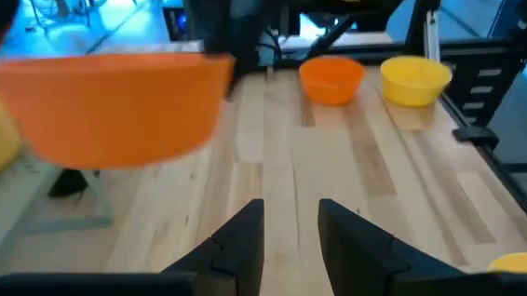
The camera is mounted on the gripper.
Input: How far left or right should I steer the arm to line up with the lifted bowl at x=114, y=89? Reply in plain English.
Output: It's 6.5 cm left.
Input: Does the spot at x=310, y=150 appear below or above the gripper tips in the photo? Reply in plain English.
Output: The spot at x=310, y=150 appears above the gripper tips in the photo.
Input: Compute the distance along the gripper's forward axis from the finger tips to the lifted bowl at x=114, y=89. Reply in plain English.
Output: Estimated 1.5 cm.
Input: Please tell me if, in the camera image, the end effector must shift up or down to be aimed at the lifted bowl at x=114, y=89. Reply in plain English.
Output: Needs to go up.
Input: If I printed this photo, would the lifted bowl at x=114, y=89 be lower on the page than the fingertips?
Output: No.
